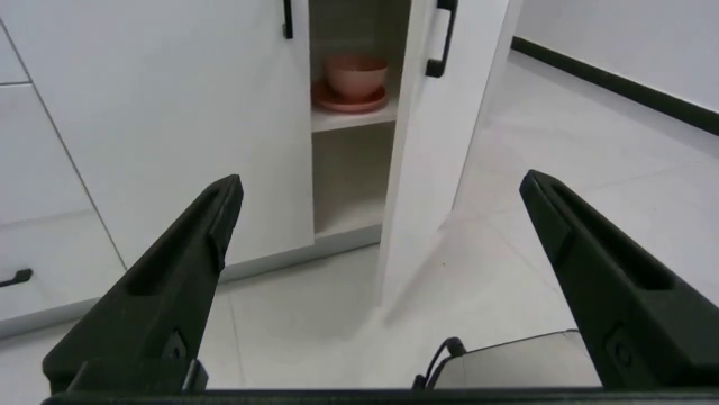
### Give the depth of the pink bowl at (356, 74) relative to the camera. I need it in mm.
About 739 mm.

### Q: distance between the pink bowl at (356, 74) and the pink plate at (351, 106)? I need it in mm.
About 63 mm.

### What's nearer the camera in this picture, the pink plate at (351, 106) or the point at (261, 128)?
The point at (261, 128).

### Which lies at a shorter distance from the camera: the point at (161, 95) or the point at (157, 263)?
The point at (157, 263).

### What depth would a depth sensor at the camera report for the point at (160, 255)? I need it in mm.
About 89 mm.

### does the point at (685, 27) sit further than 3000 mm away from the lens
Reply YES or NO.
NO.

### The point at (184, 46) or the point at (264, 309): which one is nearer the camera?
The point at (184, 46).

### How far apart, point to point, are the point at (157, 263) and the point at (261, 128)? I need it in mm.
About 599 mm.

